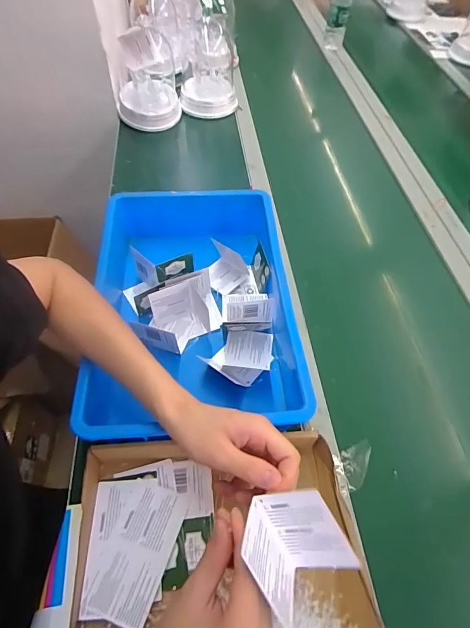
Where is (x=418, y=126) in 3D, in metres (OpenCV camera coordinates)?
(0.754, -0.770, 1.513)

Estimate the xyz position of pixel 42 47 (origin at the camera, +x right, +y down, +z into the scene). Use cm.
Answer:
(-42.2, -58.4, 80.8)

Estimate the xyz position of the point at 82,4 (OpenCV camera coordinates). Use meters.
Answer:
(-0.314, -0.637, 0.759)

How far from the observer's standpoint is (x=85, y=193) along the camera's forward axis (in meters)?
1.101

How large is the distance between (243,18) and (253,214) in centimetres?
186.2

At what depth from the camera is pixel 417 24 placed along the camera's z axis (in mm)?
1459

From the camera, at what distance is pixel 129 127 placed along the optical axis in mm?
913

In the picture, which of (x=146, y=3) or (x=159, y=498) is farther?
(x=146, y=3)

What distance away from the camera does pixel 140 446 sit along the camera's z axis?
0.421m

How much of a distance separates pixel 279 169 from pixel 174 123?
4.422 feet

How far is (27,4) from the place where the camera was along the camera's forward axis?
2.450 ft

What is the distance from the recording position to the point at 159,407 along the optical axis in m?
0.363

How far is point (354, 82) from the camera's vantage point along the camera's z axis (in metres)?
1.139

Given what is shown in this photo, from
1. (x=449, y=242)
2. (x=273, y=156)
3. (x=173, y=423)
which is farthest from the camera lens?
(x=273, y=156)

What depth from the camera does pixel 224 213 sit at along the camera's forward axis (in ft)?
2.150

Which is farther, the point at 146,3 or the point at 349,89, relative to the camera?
the point at 349,89

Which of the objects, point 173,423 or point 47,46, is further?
point 47,46

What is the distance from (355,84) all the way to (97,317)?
3.763 ft

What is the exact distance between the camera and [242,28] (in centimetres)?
193.4

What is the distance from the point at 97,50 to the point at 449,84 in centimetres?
120.3

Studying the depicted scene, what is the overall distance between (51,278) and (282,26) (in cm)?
201.2

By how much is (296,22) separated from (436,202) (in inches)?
59.00

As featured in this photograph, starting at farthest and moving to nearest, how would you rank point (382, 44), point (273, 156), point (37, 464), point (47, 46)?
1. point (273, 156)
2. point (382, 44)
3. point (37, 464)
4. point (47, 46)
